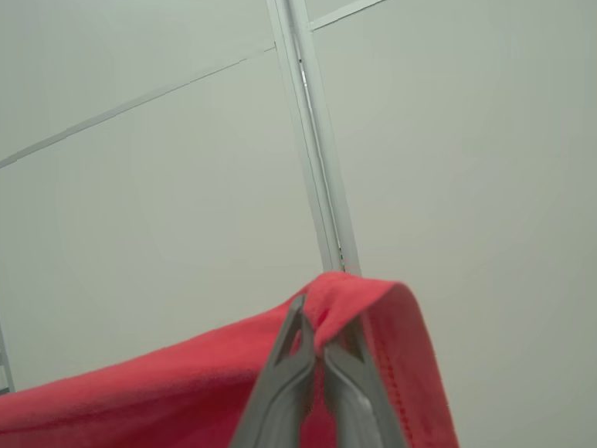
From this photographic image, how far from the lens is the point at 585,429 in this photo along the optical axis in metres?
0.560

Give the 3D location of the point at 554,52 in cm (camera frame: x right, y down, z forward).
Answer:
(39.8, -26.7, 60.1)

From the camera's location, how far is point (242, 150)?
2.562 feet

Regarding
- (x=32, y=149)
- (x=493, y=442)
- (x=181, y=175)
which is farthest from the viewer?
(x=32, y=149)

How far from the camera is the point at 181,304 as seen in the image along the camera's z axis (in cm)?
83.5

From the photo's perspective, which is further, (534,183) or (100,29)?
(100,29)

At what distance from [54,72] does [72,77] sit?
6.3cm

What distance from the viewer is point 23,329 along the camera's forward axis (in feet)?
3.283

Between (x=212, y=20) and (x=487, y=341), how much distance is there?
2.629 ft

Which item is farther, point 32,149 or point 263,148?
point 32,149

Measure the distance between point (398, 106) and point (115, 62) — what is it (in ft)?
2.074

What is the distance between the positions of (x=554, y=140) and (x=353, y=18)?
1.329ft

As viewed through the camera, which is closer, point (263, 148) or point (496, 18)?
point (496, 18)

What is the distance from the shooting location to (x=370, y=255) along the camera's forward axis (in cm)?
71.6

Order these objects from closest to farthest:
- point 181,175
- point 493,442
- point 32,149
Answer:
point 493,442 < point 181,175 < point 32,149

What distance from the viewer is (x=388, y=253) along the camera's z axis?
703 millimetres

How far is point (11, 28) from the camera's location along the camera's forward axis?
1.015 meters

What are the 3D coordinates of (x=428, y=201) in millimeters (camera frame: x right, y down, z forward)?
(228, -41, 675)

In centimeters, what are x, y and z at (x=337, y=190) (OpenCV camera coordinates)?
(7.1, -6.3, 72.5)

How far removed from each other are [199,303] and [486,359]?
1.899ft

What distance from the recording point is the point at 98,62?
90.9cm

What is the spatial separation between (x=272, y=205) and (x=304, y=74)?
246 mm

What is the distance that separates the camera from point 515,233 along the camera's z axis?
0.624m
